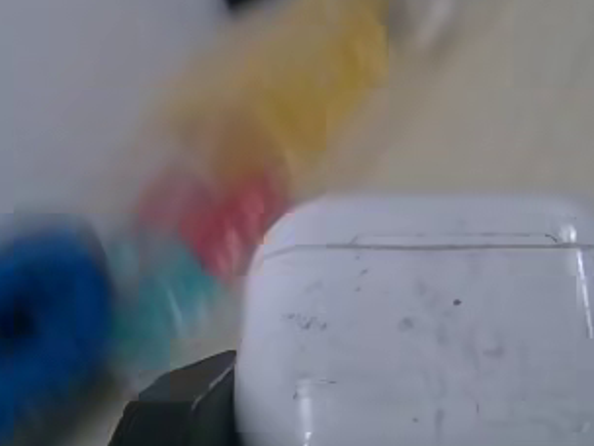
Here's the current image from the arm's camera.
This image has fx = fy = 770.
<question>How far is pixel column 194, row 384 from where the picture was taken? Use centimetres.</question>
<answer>8.6 centimetres from the camera.</answer>
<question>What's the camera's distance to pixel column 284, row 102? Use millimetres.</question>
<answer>It's roughly 432 millimetres from the lens.</answer>
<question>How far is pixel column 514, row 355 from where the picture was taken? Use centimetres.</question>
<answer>Around 8.1 centimetres.</answer>
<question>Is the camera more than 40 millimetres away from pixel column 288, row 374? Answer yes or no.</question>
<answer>Yes.</answer>
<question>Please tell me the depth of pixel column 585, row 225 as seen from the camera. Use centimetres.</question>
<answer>About 9.1 centimetres from the camera.</answer>
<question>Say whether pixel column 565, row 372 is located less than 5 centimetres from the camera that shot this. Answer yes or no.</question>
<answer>No.</answer>
